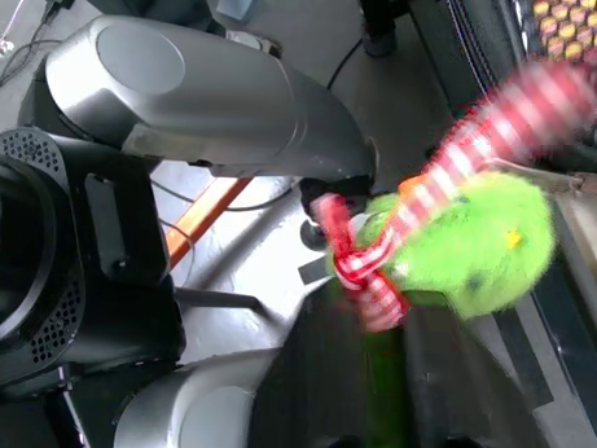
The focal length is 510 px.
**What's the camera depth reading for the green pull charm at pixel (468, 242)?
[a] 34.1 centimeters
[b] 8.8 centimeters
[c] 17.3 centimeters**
b

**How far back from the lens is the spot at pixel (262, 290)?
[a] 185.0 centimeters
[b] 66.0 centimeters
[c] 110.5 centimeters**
c

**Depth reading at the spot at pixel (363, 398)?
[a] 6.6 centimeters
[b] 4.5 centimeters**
a

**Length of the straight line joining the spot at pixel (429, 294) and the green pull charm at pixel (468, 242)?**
1.2 centimeters

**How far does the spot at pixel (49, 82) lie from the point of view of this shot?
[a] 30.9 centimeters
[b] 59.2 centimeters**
a

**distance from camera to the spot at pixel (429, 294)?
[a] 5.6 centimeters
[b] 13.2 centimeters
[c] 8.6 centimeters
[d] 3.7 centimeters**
c

